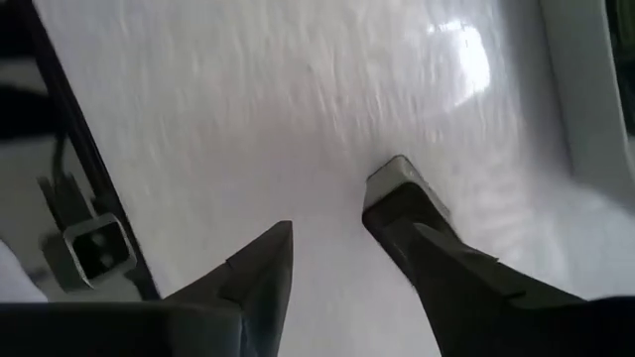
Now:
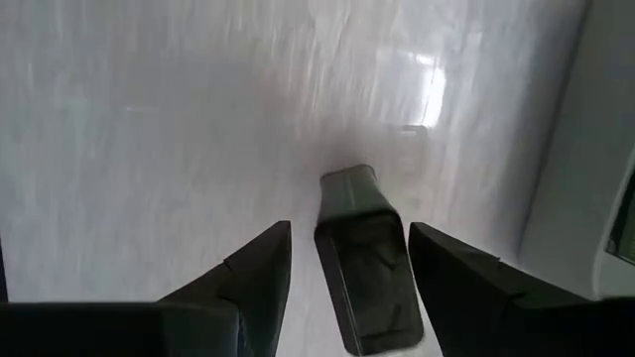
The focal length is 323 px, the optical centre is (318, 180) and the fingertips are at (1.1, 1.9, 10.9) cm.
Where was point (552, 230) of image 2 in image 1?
[589, 141]
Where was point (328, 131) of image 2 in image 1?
[358, 142]
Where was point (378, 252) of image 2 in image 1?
[411, 216]
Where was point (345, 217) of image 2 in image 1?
[377, 202]
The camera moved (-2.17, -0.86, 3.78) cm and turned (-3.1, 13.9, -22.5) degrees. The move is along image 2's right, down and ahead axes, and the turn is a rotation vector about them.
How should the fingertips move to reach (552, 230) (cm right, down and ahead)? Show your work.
Same point in image 1: (589, 141)
Lens distortion: small
Without the rotation = (589, 141) rotated by (3.1, -13.9, 22.5) degrees = (476, 208)
Shift in x = 476 - 552 = -76 px
Pixels from centre = 476 - 318 = 158 px
Depth = (focal length * move right - pixels from centre * move ahead) / shift = (323 * (-2.17) - 158 * 3.78) / (-76) = (-700.91 - 597.24) / (-76) = -1298.15 / (-76) = 17.1 cm
Right of the camera = (x - centre x) * depth / focal length = (552 - 318) * 17.1 / 323 = 12.4 cm
Down from the camera = (y - centre y) * depth / focal length = (230 - 180) * 17.1 / 323 = 2.6 cm
Offset = (right, down, depth) - fingertips = (12.4, 2.6, 17.1) - (1.1, 1.9, 10.9) = (11.3, 0.7, 6.2) cm
Between the fingers? no
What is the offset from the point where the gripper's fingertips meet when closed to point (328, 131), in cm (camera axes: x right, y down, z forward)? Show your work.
Same point in image 1: (358, 142)
Lens distortion: small
Without the rotation = (358, 142) rotated by (3.1, -13.9, 22.5) degrees = (296, 128)
Shift in x = 296 - 328 = -32 px
Pixels from centre = 296 - 318 = -22 px
Depth = (focal length * move right - pixels from centre * move ahead) / shift = (323 * (-2.17) - (-22) * 3.78) / (-32) = (-700.91 - (-83.16)) / (-32) = -617.75 / (-32) = 19.3 cm
Right of the camera = (x - centre x) * depth / focal length = (328 - 318) * 19.3 / 323 = 0.6 cm
Down from the camera = (y - centre y) * depth / focal length = (131 - 180) * 19.3 / 323 = -2.9 cm
Offset = (right, down, depth) - fingertips = (0.6, -2.9, 19.3) - (1.1, 1.9, 10.9) = (-0.5, -4.8, 8.4) cm
Between the fingers? no
